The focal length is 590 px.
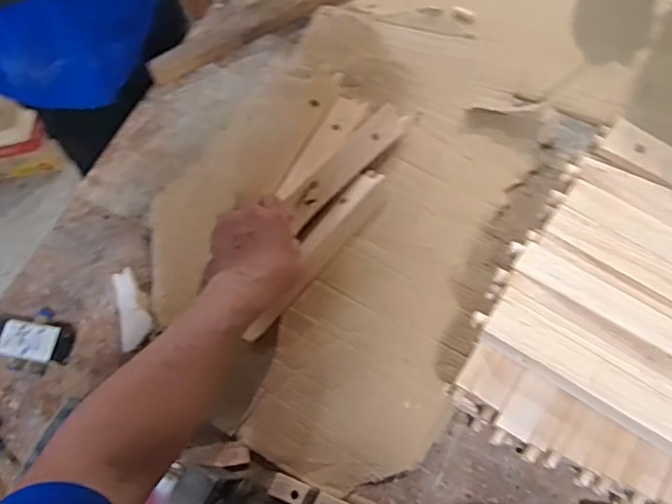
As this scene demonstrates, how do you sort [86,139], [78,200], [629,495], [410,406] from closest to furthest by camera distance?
1. [629,495]
2. [410,406]
3. [78,200]
4. [86,139]

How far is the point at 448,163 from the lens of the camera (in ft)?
2.48

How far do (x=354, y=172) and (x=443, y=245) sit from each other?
0.14 m

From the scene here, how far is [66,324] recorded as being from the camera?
2.507ft

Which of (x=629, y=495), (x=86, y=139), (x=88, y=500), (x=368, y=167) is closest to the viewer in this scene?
(x=88, y=500)

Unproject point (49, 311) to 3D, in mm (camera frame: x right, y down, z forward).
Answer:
(-358, 77, 779)

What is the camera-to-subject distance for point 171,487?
1.938 feet

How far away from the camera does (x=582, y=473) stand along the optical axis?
1.701 feet

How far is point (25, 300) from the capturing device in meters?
0.79

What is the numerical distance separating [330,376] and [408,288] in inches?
5.55

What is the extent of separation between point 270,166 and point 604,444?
1.651 ft

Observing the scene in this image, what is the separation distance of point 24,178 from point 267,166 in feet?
4.32

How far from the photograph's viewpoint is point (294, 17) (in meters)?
0.88

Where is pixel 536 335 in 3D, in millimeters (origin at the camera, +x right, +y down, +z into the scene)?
(184, 77, 522)

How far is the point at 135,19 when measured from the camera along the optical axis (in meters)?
0.90

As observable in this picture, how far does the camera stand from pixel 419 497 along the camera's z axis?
0.63m

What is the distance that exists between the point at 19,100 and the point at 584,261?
2.596 ft

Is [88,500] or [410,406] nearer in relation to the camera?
[88,500]

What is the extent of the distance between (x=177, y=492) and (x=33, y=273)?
0.38 meters

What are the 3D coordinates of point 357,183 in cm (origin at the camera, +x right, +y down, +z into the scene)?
(2.9, -8.4, 74.6)

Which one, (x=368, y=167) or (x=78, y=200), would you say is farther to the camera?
(x=78, y=200)

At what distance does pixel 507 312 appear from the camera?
53.5cm

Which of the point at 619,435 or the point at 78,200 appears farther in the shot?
the point at 78,200
